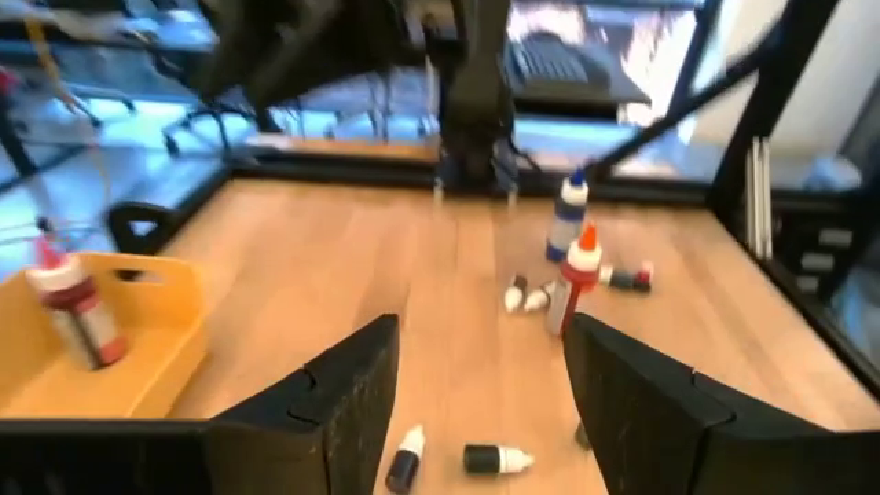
If the end effector travels 43 cm straight along where it's pointed, does it stop short of the yellow bin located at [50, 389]? Answer yes or no.
no
How much further along its pointing direction must the tool tip go to reach the level of the small vial located at [407, 458]? A rough figure will do. Use a full sentence.
Along where the gripper points, the separation between its tips and the small vial located at [407, 458] is 14 cm.
Going 64 cm along the direction the fingers point: short of the red bottle located at [579, 270] still? Answer yes or no.
no
